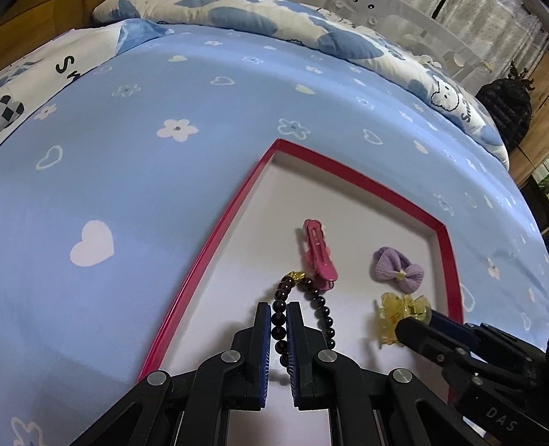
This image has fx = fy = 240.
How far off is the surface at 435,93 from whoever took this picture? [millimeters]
~705 millimeters.
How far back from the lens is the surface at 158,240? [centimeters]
~15.4 centimeters.
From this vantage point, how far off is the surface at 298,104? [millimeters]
~334 millimeters.
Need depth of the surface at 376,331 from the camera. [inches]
~6.1 inches.
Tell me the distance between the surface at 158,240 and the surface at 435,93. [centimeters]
~105.8 centimeters.
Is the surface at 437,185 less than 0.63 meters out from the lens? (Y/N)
Y.
